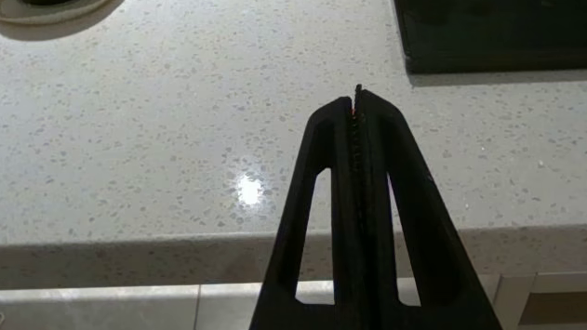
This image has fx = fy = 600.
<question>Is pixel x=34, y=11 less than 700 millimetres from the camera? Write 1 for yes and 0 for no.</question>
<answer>1</answer>
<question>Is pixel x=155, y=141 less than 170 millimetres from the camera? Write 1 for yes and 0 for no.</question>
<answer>0</answer>
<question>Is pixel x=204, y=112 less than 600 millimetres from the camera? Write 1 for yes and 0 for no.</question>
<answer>1</answer>
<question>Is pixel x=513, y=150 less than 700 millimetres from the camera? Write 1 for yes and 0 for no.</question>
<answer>1</answer>
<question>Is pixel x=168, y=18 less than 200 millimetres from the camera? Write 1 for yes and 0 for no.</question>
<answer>0</answer>
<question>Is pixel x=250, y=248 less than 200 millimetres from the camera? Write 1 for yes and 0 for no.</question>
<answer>0</answer>
